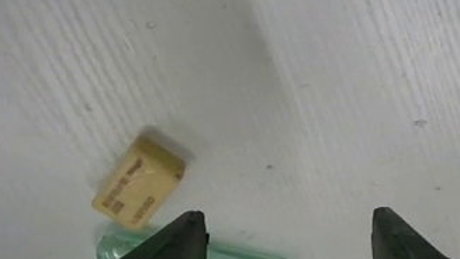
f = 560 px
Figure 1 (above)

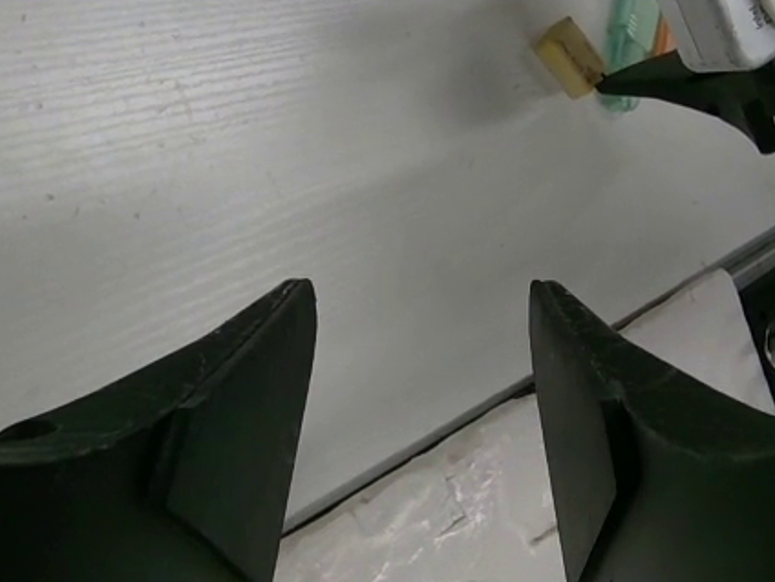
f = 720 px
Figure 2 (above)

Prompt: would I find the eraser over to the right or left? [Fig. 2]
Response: right

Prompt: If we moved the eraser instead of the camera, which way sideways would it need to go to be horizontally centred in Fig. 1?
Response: right

